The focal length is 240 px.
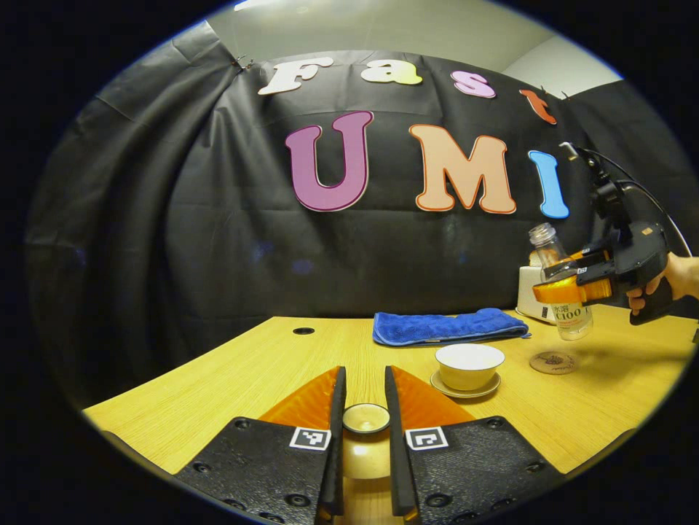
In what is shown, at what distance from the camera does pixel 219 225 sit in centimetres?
61.6

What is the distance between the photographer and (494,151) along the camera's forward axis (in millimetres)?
562

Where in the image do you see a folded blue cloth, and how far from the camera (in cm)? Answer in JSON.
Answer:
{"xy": [448, 326], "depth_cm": 40.9}

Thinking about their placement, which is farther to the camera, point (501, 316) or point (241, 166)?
point (241, 166)

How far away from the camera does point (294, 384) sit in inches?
10.52

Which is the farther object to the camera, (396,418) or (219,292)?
(219,292)

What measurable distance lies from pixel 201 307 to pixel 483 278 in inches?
32.99

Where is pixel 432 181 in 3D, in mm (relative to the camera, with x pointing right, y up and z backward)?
(228, 259, -583)

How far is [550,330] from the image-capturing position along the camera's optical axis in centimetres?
35.5

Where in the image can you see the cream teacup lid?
[366,418]

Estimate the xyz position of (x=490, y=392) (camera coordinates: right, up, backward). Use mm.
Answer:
(169, -180, -203)

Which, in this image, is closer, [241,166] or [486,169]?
[486,169]

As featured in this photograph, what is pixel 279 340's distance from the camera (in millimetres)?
463

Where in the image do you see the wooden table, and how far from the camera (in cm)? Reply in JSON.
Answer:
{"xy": [242, 378], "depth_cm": 26.7}

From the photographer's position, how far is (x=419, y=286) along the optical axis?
24.31 inches

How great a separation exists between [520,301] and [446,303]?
0.769ft

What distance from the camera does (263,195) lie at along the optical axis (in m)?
0.646

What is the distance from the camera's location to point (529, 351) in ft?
0.953

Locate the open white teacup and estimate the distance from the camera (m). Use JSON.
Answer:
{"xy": [469, 364], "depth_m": 0.214}

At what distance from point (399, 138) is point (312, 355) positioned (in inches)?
26.74

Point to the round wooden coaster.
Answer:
(553, 362)

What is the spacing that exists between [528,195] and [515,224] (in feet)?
0.453
